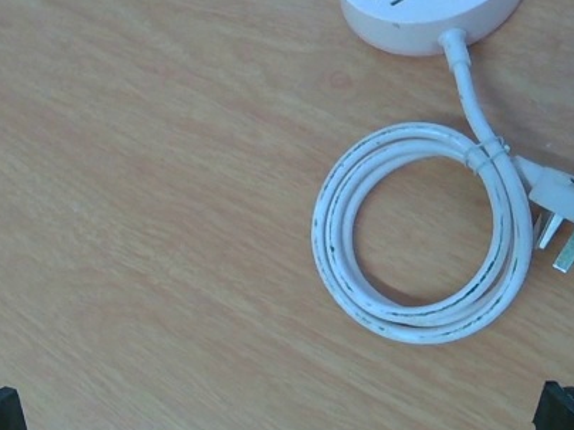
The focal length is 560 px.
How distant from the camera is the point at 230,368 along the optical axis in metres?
0.272

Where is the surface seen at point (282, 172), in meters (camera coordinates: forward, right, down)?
(0.300, -0.003, -0.023)

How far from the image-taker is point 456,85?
0.287 meters

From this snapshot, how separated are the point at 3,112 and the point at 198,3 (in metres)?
0.154

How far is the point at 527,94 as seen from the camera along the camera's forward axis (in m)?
0.275

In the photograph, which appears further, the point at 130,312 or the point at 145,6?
the point at 145,6

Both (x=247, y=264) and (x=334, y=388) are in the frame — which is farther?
(x=247, y=264)

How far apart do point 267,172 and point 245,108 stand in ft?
0.145

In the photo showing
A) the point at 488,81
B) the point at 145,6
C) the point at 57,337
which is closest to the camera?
the point at 488,81

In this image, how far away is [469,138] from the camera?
276 mm

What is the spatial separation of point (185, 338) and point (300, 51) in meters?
0.172

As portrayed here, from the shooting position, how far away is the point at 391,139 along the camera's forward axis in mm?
266

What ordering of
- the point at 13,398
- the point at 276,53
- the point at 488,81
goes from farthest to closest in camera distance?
the point at 276,53
the point at 488,81
the point at 13,398

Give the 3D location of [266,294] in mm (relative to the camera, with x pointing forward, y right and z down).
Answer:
(279, -10, 40)

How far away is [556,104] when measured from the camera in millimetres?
269

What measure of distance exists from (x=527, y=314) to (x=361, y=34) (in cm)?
16.7

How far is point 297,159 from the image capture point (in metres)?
0.299

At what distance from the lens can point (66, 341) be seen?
0.304m

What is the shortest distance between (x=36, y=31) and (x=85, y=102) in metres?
0.085

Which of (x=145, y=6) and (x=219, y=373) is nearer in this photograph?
(x=219, y=373)

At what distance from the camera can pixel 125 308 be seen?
300 mm

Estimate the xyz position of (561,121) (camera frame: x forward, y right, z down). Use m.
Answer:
(0.266, 0.130, -0.044)

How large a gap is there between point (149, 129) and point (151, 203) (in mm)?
49
